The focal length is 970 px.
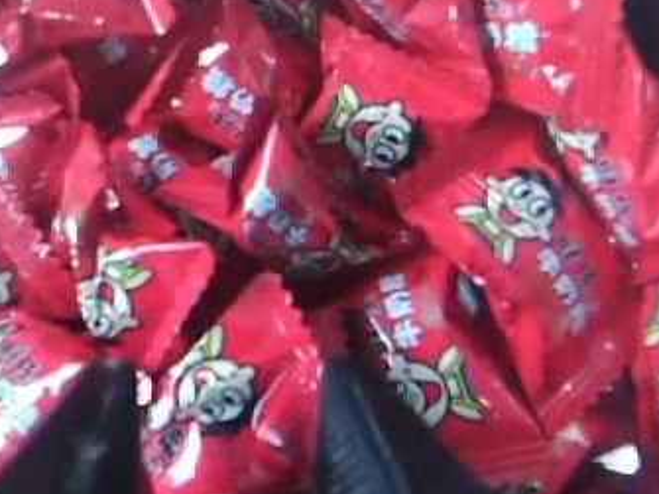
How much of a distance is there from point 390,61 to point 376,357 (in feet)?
0.15

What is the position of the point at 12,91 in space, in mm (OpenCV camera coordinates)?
(-52, -25, 154)

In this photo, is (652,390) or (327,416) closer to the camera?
(327,416)

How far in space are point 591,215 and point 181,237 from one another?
0.208 feet

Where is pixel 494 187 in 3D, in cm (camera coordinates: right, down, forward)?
(2.5, -0.9, 15.2)

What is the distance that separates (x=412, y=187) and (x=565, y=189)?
2.4 centimetres

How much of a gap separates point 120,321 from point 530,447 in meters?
0.06

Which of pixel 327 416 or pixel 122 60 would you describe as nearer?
pixel 327 416

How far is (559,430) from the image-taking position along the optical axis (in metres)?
0.15

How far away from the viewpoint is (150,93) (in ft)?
0.50

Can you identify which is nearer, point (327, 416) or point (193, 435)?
point (327, 416)

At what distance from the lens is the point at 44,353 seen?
0.14 m

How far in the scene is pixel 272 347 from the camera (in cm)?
14.1

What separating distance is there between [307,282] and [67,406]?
0.06 meters

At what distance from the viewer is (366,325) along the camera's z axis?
0.15 m

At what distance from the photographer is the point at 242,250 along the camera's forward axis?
14.5 centimetres

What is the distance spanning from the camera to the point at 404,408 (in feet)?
0.34

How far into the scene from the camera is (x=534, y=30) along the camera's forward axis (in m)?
0.14

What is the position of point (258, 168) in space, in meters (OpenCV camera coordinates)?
(-0.010, -0.011, 0.137)

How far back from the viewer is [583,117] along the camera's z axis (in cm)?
14.2

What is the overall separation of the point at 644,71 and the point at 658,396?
4.9 centimetres
